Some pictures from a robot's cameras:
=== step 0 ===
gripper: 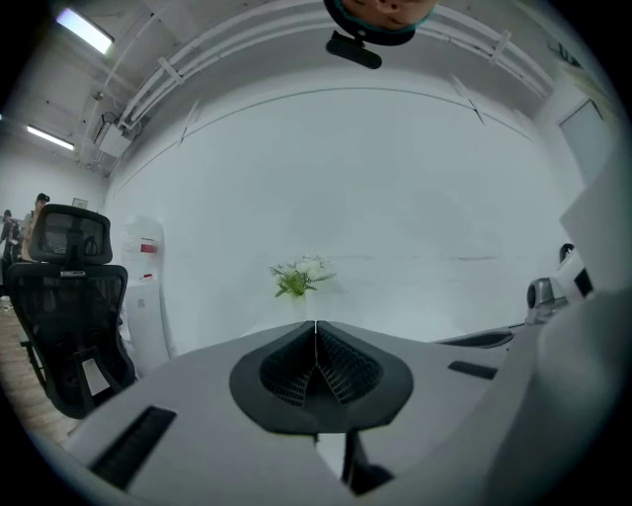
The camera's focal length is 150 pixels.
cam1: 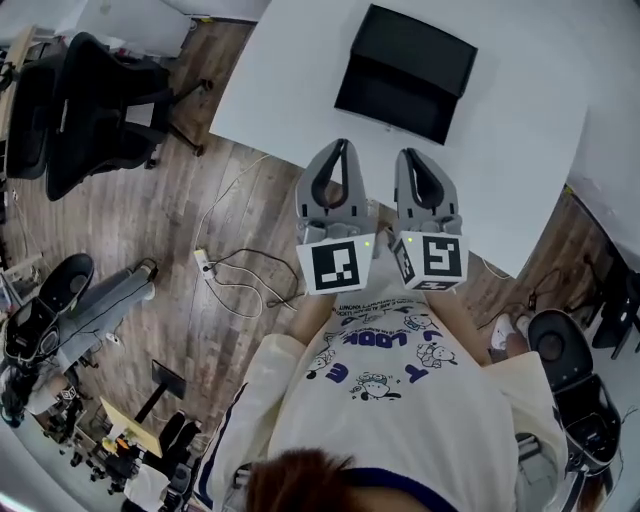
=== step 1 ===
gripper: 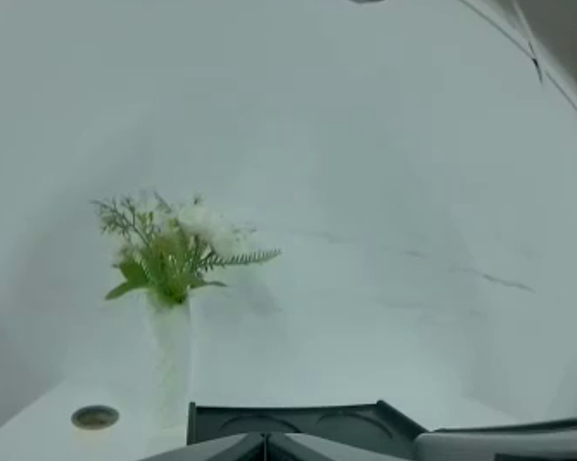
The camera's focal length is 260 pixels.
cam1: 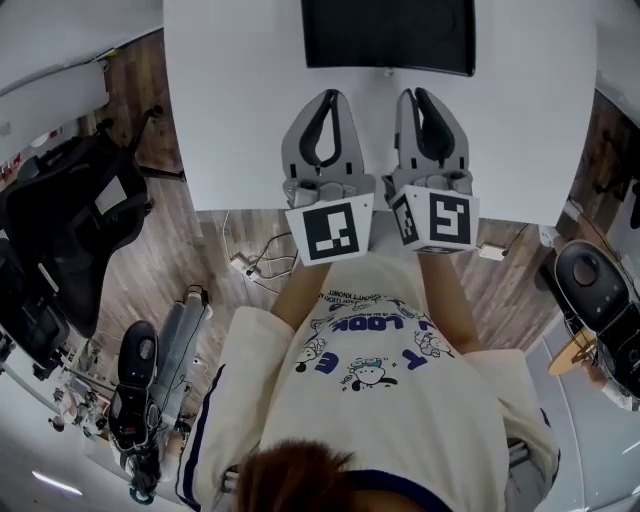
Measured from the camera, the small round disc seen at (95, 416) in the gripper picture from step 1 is two hundred thirty millimetres away.
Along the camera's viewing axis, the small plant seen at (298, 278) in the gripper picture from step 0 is four hundred fifty-four millimetres out.
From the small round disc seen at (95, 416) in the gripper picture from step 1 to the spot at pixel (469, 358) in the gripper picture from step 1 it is seven hundred fifty-eight millimetres.
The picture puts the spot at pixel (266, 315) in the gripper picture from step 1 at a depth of four hundred thirteen millimetres.
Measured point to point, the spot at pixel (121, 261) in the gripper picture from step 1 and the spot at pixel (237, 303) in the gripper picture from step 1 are two hundred eleven millimetres apart.
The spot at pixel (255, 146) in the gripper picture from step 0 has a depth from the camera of seven hundred five millimetres.
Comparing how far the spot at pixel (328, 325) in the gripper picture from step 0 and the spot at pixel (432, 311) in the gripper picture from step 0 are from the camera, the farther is the spot at pixel (432, 311) in the gripper picture from step 0.
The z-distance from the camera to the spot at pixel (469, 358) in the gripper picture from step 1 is five hundred twelve millimetres.
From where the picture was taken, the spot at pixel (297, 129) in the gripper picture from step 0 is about six hundred sixty-nine millimetres away.
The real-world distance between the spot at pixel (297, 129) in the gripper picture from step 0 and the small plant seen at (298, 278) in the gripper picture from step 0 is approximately seven hundred sixty-nine millimetres.
